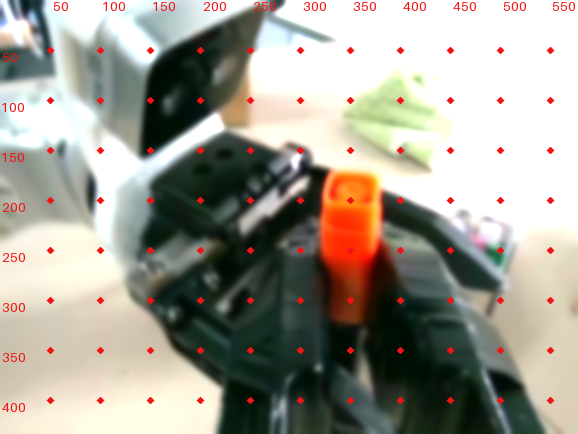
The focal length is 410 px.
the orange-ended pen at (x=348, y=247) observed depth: 7.7cm
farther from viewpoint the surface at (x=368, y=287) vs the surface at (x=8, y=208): the surface at (x=8, y=208)
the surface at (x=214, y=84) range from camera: 11.9cm
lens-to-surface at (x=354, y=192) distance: 8.0cm
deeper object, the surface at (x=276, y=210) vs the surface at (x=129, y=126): the surface at (x=276, y=210)
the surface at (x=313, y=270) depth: 7.3cm
